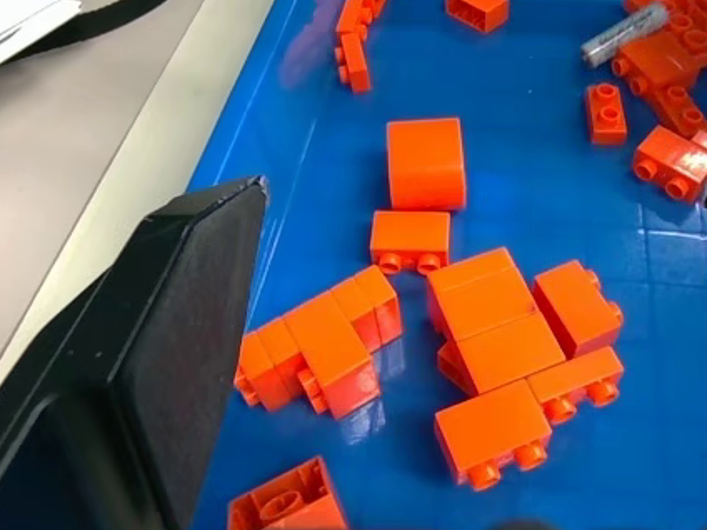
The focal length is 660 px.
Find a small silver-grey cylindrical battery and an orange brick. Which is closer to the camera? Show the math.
Small silver-grey cylindrical battery: at (639, 24), depth: about 32.1 cm
Orange brick: at (497, 427), depth: about 18.9 cm
Comparison: 18.9 < 32.1
Closer: orange brick
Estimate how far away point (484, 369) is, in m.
0.200
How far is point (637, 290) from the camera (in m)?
0.247
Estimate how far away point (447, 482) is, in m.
0.206
